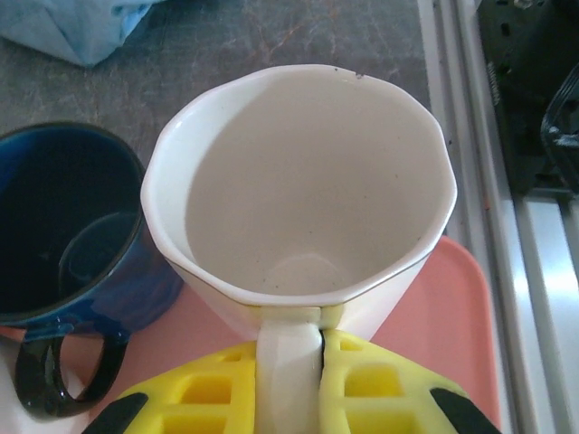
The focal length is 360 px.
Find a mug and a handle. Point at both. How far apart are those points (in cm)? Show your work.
Mug: at (85, 271), depth ≈ 20.4 cm
Handle: at (39, 384), depth ≈ 12.3 cm
Offset across the image ≈ 4.0 cm
Depth offset = 20.4 − 12.3 = 8.1 cm
Distance = √(offset across the image² + depth offset²) = √(4.0² + 8.1²) = 9.0 cm
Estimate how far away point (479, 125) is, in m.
0.269
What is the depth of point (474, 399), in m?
0.181
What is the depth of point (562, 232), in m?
0.228
